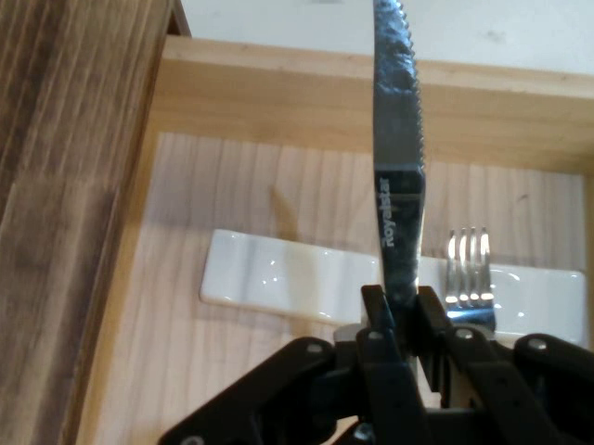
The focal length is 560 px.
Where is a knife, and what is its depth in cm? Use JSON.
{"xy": [399, 173], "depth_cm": 15.9}
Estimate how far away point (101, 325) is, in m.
0.253
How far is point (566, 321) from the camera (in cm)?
33.0
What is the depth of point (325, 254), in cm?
34.4
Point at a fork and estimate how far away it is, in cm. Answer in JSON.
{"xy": [469, 296], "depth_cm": 32.9}
